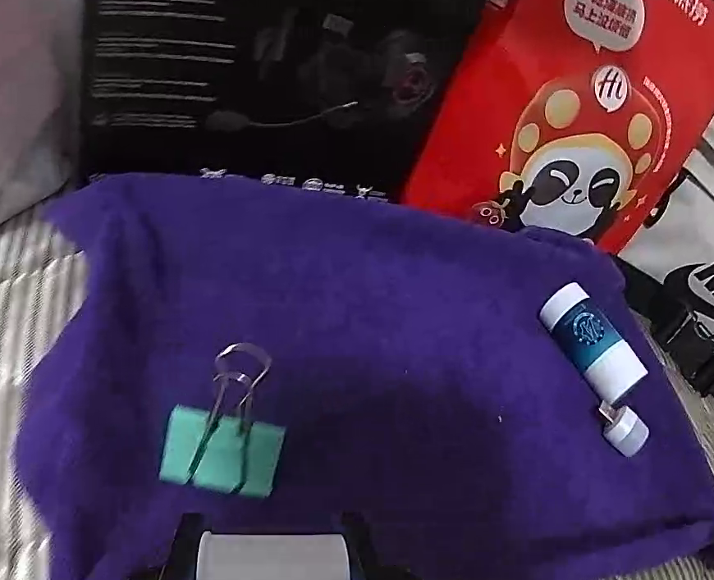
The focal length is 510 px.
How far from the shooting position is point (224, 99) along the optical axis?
256 millimetres

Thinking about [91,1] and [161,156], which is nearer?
[91,1]

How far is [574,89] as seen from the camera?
0.292m

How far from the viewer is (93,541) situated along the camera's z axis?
0.114 m

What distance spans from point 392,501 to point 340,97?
216 millimetres

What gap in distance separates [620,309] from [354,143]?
0.697 ft

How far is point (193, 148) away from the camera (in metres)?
0.270

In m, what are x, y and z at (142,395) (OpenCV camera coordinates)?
(-0.083, 0.039, 0.179)

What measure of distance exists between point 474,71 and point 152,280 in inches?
8.58

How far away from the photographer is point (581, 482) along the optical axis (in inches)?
9.31

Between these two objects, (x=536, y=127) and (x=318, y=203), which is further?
(x=536, y=127)

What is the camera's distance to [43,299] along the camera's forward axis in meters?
0.210

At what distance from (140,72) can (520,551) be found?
0.294 metres

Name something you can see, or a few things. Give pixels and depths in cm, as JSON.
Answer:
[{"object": "red panda bag", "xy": [592, 76], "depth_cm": 28.9}, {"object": "green binder clip", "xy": [221, 445], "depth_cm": 16.6}]

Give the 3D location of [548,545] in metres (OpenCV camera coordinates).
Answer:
(0.094, 0.112, 0.201)

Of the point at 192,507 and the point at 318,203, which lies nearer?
the point at 192,507

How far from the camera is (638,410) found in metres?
0.291

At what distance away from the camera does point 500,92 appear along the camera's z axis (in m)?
0.286
